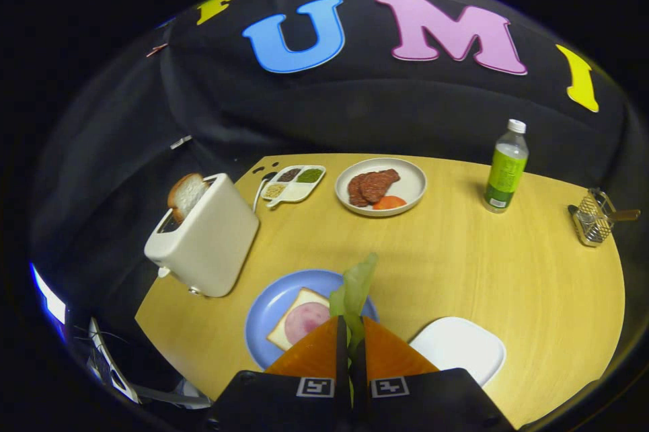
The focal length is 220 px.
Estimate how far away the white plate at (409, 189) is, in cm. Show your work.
Real span ~ 20.3 cm
Edge pixels: (335, 187), (426, 187)
Span in the image = 426 - 335 = 91 px
Distance from the camera = focal length * real span / span in the image = 220 * 20.3 / 91 = 49.1 cm
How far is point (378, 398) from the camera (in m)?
0.05
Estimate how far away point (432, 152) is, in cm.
58.1
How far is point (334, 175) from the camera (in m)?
0.57
